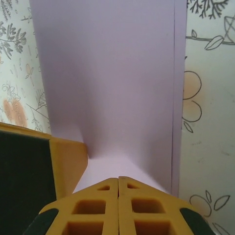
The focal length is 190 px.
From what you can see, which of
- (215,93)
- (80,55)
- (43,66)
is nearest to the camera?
(215,93)

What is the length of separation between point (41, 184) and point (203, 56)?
0.088m

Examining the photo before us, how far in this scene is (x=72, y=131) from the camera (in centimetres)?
14.6

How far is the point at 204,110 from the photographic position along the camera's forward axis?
2.81 inches

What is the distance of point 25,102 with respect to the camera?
0.203m

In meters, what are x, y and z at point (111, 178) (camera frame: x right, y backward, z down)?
(-0.003, -0.088, 0.028)

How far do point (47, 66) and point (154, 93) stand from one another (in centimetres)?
9.9

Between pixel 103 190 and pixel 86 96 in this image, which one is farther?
pixel 86 96

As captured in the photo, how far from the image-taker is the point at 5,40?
0.662 ft

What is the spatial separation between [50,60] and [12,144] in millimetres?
81

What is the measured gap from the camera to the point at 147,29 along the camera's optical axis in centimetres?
8.0

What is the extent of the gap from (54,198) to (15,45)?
0.157 meters

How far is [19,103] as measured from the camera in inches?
8.53

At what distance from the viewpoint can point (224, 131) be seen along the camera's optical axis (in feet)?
0.224

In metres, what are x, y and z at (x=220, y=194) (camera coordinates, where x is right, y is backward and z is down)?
(0.040, -0.075, 0.030)

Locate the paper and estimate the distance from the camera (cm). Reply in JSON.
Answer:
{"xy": [107, 73], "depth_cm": 10.3}

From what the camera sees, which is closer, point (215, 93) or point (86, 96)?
point (215, 93)

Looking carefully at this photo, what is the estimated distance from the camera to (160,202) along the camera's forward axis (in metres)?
0.069
